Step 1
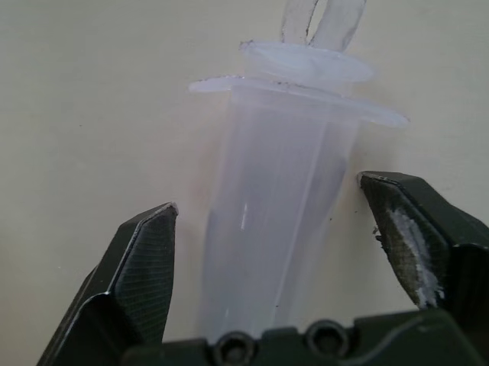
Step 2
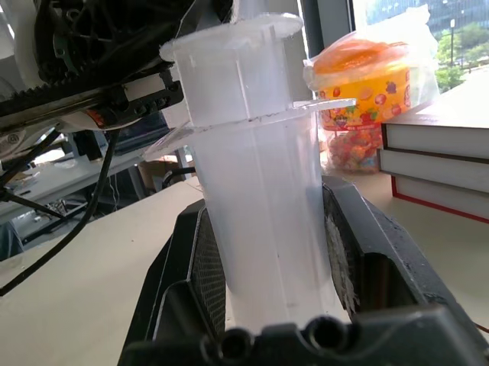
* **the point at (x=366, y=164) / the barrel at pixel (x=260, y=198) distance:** 450 millimeters
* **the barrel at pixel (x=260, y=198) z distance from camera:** 78 millimeters
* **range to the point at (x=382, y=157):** 393 millimeters
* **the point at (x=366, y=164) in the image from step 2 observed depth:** 482 millimeters
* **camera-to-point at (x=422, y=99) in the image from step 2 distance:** 457 millimeters
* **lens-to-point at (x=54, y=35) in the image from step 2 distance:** 108 millimeters
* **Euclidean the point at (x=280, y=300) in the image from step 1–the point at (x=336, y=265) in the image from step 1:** 20 millimeters
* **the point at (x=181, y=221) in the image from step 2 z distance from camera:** 83 millimeters
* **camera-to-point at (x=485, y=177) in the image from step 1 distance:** 100 millimeters
